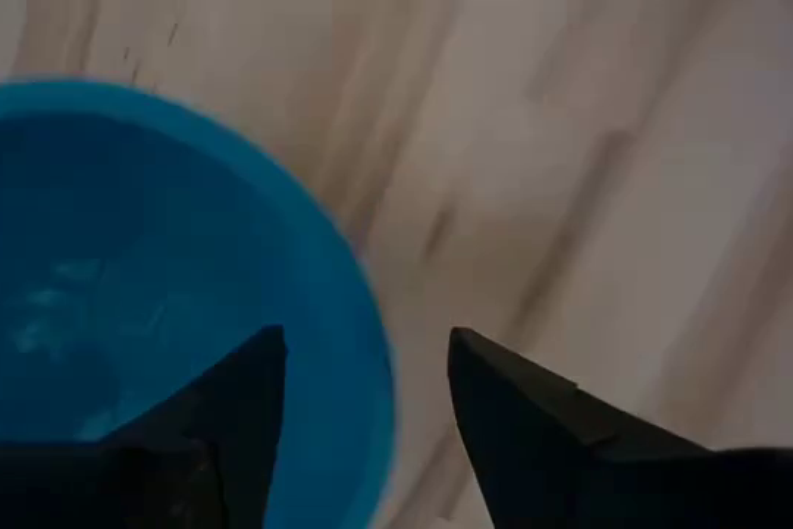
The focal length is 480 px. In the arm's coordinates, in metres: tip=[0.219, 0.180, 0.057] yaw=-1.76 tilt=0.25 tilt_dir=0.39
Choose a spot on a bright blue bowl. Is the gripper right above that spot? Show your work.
Bright blue bowl: pixel (40, 272)
Spot straight below the gripper: (380, 348)
Offset right in the image ~ -0.109 m
Offset up in the image ~ 0.013 m
Image right, in the arm's axes = (cos(yaw), sin(yaw)) = (cos(-1.76), sin(-1.76)) = (-0.188, -0.982)
Image up, in the arm's axes = (-sin(yaw), cos(yaw)) = (0.982, -0.188)
Move = offset right * image right + offset up * image up = -0.109 * (-0.188, -0.982) + 0.013 * (0.982, -0.188) = (0.033, 0.105) m
New position = tip + move = (0.219, 0.180) + (0.033, 0.105) = (0.252, 0.285) m
Length of the move = sqrt(0.033**2 + 0.105**2) = 0.110 m
Lined up (within 0.02 m)? 0.110 >= 0.02, so no
